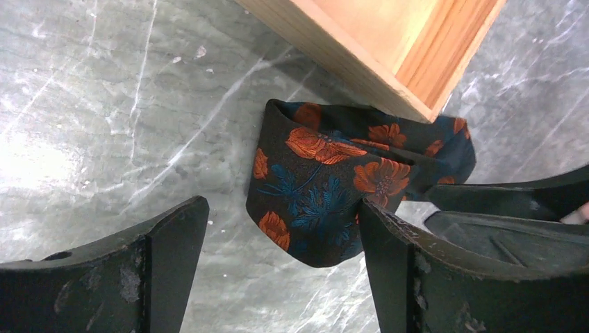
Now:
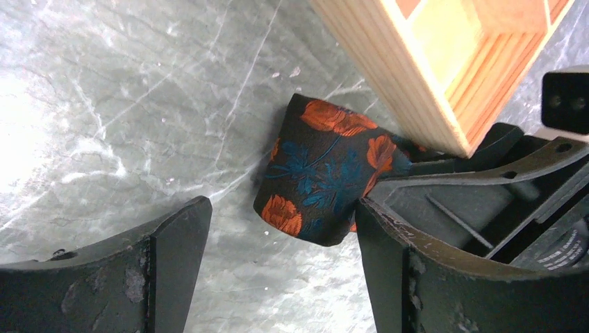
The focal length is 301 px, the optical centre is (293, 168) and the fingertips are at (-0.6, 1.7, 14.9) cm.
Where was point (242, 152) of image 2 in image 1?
[159, 146]
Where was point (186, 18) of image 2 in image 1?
[50, 16]
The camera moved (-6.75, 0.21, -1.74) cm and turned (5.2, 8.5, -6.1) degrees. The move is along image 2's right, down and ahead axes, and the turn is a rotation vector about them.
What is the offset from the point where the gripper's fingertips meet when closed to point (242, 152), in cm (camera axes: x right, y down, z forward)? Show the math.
In image 1: (159, 146)
Lens distortion: small
Without the rotation = (159, 146) rotated by (-5.2, -8.5, 6.1) degrees = (104, 155)
Disparity in x = 104 − 242 = -138 px
Pixels from centre = 104 − 293 = -189 px
Depth = (focal length × move right − pixels from centre × move ahead) / disparity = (301 × (-6.75) − (-189) × (-1.74)) / (-138) = (-2031.75 − 328.86) / (-138) = -2360.61 / (-138) = 17.1 cm
Right of the camera = (x − centre x) × depth / focal length = (242 − 293) × 17.1 / 301 = -2.9 cm
Down from the camera = (y − centre y) × depth / focal length = (152 − 168) × 17.1 / 301 = -0.9 cm
Offset = (right, down, depth) − fingertips = (-2.9, -0.9, 17.1) − (-0.6, 1.7, 14.9) = (-2.3, -2.6, 2.2) cm
Would the fingertips close on that exact spot? no
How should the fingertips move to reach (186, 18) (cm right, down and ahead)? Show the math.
In image 1: (50, 16)
Lens distortion: small
Without the rotation = (50, 16) rotated by (-5.2, -8.5, 6.1) degrees = (0, 1)
Disparity in x = 0 − 186 = -186 px
Pixels from centre = 0 − 293 = -293 px
Depth = (focal length × move right − pixels from centre × move ahead) / disparity = (301 × (-6.75) − (-293) × (-1.74)) / (-186) = (-2031.75 − 509.82) / (-186) = -2541.57 / (-186) = 13.7 cm
Right of the camera = (x − centre x) × depth / focal length = (186 − 293) × 13.7 / 301 = -4.9 cm
Down from the camera = (y − centre y) × depth / focal length = (18 − 168) × 13.7 / 301 = -6.8 cm
Offset = (right, down, depth) − fingertips = (-4.9, -6.8, 13.7) − (-0.6, 1.7, 14.9) = (-4.3, -8.5, -1.2) cm
Would the fingertips close on that exact spot? no
